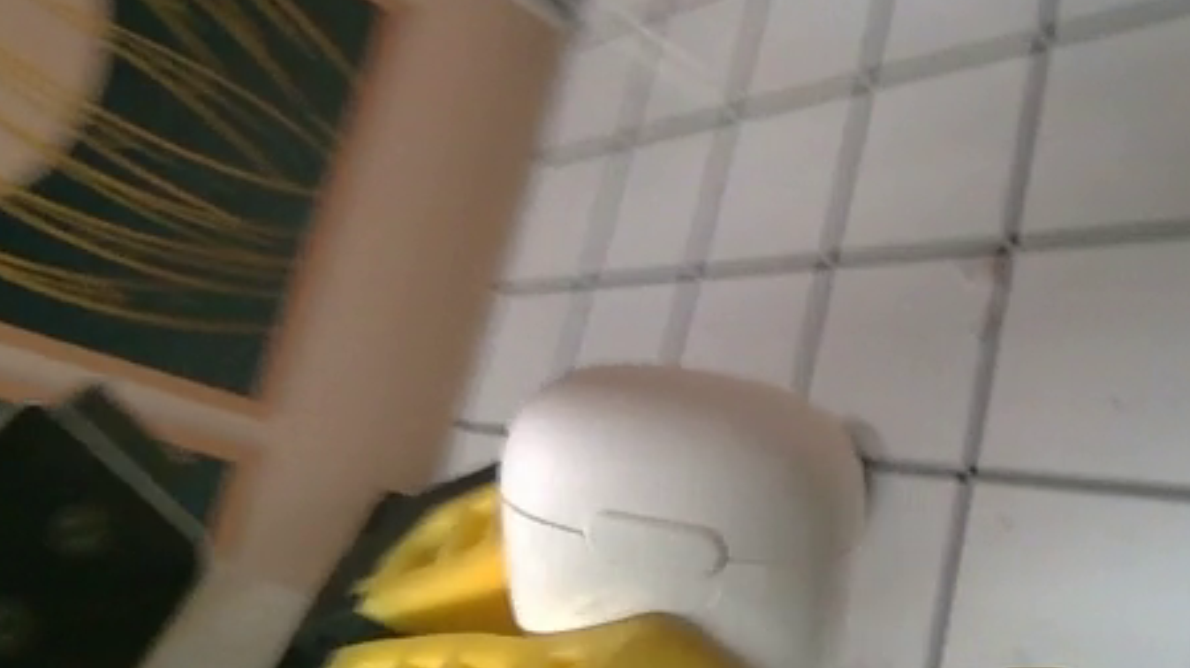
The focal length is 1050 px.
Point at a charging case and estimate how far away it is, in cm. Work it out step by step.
Pixel: (695, 494)
Edge pixels: (502, 500), (845, 567)
Apparent size = sqrt((845 - 502)^2 + (567 - 500)^2) = 349 px
Physical size: about 4.1 cm
Distance = focal length * physical size / apparent size = 1050 * 4.1 / 349 = 12.3 cm
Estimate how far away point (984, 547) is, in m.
0.408
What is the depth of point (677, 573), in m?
0.118
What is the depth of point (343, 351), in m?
0.752
